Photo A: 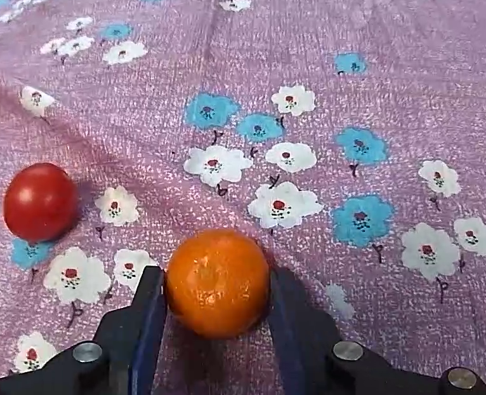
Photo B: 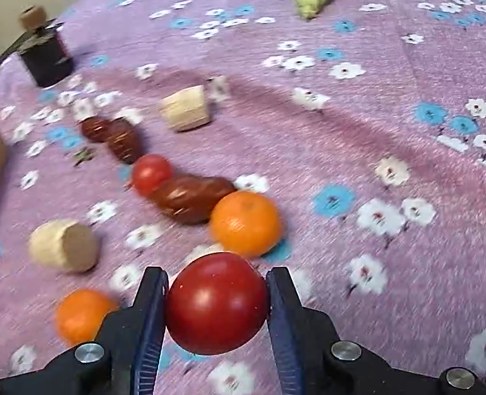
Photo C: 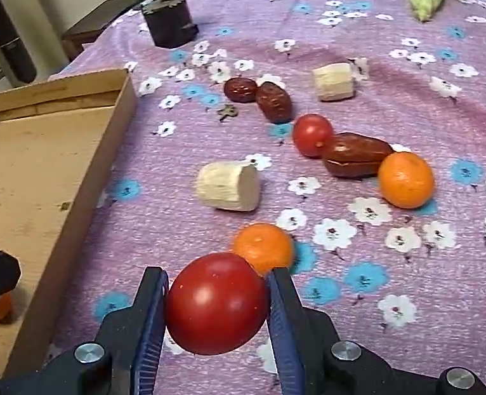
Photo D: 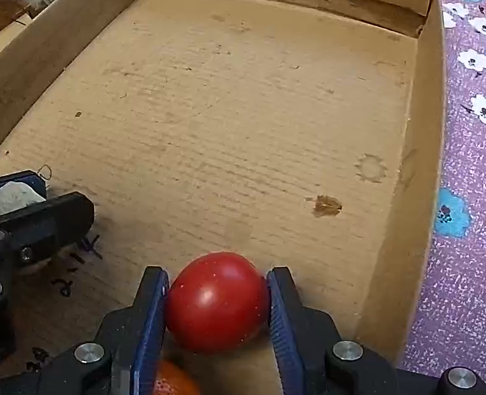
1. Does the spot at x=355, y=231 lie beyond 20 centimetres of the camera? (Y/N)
N
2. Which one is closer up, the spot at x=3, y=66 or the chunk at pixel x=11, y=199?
the chunk at pixel x=11, y=199
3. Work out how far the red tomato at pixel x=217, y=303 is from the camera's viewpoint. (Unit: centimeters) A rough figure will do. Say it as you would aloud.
ten centimetres
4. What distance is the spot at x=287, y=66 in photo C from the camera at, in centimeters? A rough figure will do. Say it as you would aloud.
thirty-five centimetres
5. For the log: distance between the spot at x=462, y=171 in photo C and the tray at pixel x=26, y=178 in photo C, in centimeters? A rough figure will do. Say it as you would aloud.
thirty-six centimetres
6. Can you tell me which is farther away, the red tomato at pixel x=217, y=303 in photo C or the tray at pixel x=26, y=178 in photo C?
the tray
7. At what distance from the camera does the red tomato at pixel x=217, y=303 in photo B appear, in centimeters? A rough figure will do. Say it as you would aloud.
ten centimetres
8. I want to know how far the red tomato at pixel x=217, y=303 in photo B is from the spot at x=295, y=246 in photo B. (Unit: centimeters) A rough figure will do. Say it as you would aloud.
eleven centimetres
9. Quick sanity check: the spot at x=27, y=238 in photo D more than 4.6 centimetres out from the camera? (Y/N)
Y
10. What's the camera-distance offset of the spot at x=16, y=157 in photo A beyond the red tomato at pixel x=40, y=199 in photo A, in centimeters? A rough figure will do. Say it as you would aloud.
four centimetres
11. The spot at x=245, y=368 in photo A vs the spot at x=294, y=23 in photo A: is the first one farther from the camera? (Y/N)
N
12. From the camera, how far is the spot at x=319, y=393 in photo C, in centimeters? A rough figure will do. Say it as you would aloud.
seven centimetres
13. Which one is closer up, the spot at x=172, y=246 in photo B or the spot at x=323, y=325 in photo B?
the spot at x=323, y=325 in photo B
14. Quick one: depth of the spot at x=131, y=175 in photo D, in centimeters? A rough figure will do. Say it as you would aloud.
sixteen centimetres
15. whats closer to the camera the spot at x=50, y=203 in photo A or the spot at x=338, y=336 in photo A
the spot at x=338, y=336 in photo A
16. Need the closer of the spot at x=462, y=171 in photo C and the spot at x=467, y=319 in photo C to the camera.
the spot at x=467, y=319 in photo C
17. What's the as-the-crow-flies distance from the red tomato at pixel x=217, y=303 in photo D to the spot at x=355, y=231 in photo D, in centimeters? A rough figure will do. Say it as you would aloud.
seven centimetres
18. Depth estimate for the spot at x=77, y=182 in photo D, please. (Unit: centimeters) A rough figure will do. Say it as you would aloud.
sixteen centimetres
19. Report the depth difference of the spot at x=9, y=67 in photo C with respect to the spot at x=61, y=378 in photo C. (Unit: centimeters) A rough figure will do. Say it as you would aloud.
one hundred sixty-two centimetres
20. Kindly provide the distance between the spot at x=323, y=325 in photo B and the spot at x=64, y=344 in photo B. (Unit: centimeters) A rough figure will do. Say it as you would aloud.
sixteen centimetres
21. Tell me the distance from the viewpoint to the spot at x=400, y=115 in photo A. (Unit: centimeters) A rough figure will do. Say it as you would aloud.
seventeen centimetres
